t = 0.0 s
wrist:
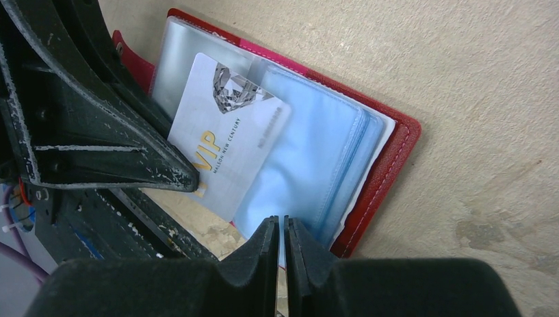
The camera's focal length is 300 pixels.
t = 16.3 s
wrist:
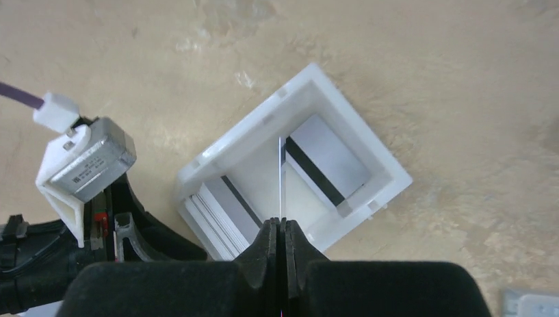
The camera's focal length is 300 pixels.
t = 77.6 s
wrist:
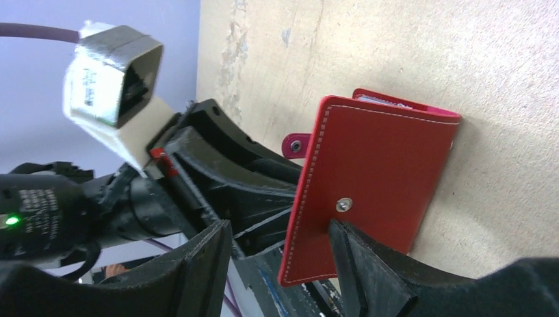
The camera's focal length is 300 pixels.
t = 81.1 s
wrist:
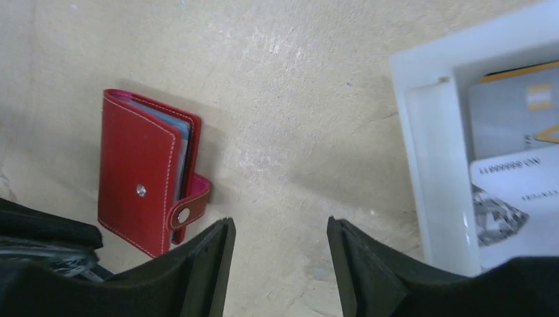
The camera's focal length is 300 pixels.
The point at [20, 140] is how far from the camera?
It's 0.272 metres away.
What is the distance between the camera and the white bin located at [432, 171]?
Around 0.122 metres.
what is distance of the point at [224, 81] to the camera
Estimated at 0.189 metres.
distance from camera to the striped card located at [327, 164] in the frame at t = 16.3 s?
Close to 0.308 metres.
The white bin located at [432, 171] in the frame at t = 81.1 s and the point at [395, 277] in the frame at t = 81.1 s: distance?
That's roughly 0.068 metres.
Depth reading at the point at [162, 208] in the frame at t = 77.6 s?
0.181 metres.
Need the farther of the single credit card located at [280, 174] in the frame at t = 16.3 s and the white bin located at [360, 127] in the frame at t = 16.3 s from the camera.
My answer is the single credit card.
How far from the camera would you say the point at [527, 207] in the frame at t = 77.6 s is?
Around 0.127 metres.
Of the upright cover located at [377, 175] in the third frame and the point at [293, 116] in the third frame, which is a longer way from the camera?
The farther one is the point at [293, 116] in the third frame.
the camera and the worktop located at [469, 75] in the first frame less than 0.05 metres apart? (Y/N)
N
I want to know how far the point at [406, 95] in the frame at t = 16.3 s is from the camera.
Around 0.307 metres.
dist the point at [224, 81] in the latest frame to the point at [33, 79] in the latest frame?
Just about 0.179 metres.
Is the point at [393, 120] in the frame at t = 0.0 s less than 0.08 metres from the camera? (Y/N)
N
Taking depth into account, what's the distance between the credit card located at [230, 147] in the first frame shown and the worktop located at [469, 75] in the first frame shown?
0.112 metres or so.
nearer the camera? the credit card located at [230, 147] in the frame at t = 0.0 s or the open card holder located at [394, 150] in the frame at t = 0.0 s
The open card holder is nearer.
